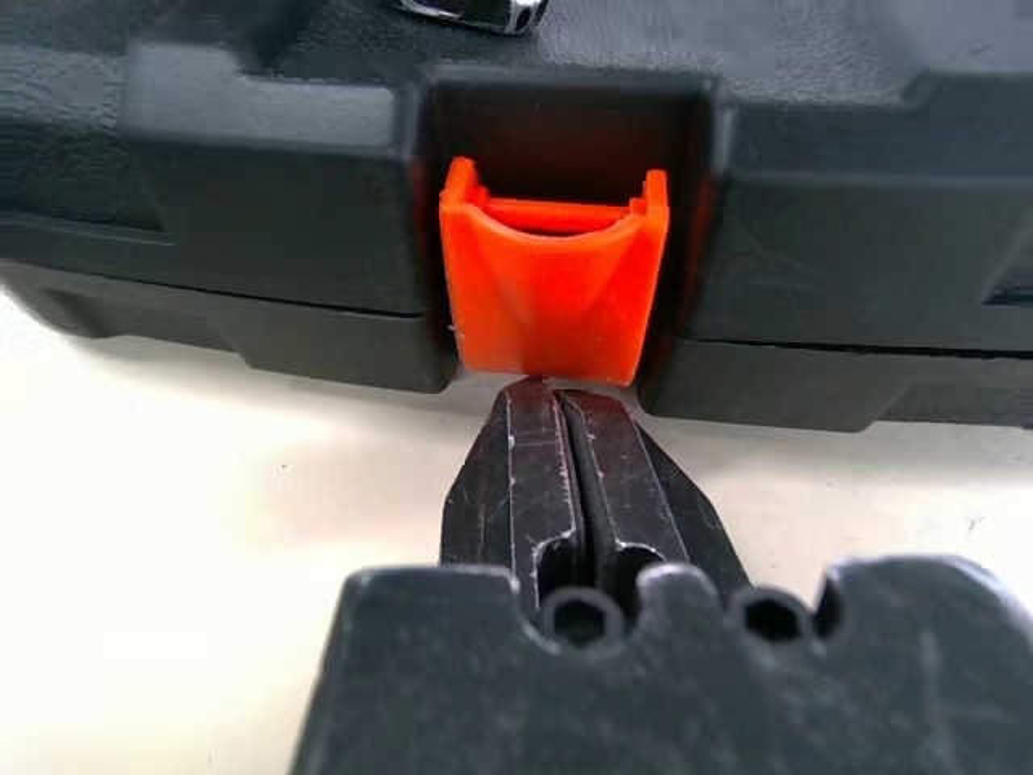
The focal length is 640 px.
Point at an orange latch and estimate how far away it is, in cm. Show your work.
Pixel: (551, 278)
Endpoints: (446, 265), (655, 278)
Size in pixels = √((655 - 446)² + (278 - 265)²) = 209 px
True size ≈ 2.7 cm
Distance = focal length × true size / size in pixels = 640 × 2.7 / 209 = 8.3 cm
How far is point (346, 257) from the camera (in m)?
0.09
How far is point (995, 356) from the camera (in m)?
0.09
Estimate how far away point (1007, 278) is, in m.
0.08
